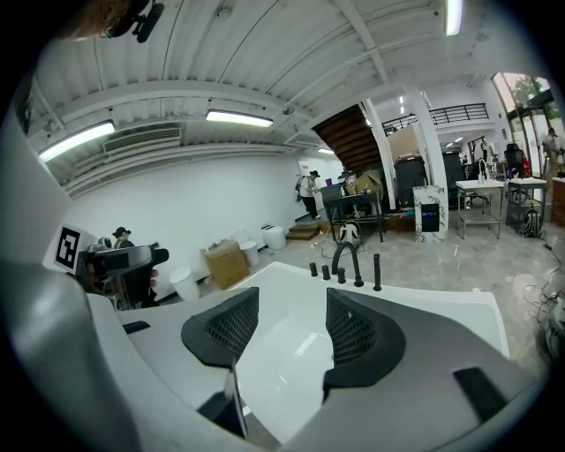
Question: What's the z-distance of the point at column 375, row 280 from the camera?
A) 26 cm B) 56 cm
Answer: B

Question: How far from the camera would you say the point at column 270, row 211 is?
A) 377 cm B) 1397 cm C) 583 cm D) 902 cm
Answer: A

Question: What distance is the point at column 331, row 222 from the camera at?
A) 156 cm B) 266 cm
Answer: B

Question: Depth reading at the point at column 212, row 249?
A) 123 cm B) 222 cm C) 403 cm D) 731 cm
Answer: B

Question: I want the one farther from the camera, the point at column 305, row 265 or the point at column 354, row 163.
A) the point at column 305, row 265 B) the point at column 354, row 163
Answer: B

